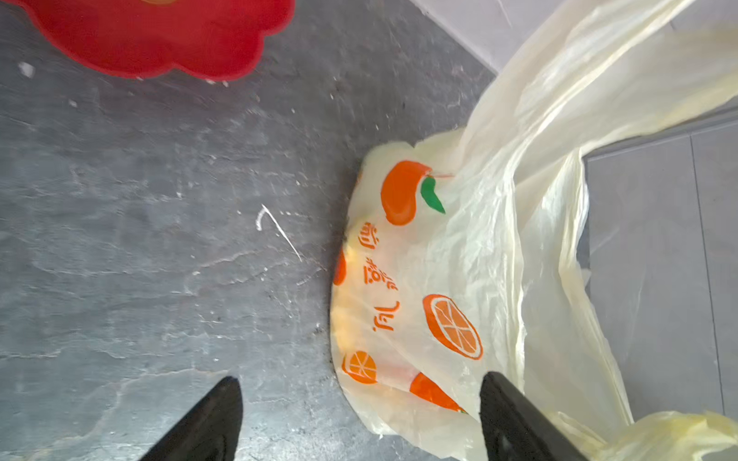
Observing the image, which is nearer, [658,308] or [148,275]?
[148,275]

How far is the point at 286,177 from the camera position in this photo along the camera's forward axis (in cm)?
33.9

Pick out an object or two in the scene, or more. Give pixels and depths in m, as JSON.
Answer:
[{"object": "plate", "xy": [136, 27], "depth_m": 0.269}]

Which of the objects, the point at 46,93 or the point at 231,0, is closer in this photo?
the point at 46,93

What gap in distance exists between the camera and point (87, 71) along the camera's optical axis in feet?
0.811

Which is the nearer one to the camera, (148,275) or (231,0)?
(148,275)

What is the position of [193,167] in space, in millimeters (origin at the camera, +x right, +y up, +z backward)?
(-168, 57, -287)

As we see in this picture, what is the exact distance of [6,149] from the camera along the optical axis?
0.218 meters

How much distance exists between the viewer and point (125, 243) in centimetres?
25.4

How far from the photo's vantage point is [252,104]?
0.325 meters

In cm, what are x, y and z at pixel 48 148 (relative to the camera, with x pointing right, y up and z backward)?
(-25.0, 6.0, -23.1)

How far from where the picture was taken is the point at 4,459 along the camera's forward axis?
20.8cm

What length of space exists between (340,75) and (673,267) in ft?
2.580

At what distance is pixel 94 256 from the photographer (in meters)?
0.241

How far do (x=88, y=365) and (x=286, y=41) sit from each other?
0.350 metres

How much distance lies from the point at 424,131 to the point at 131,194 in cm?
37.7

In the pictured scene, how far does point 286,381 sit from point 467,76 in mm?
534

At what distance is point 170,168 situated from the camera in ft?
0.907
